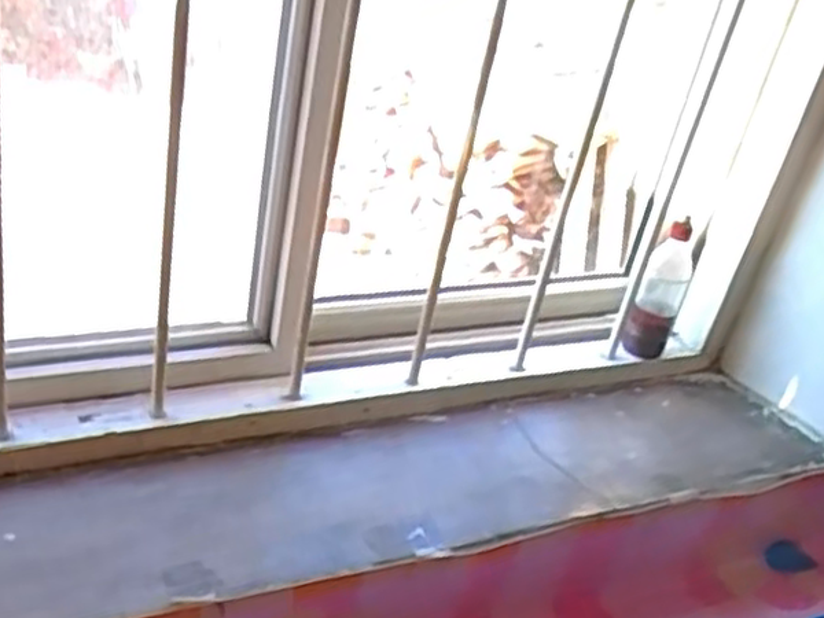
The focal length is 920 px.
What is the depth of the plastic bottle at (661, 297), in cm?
129.1
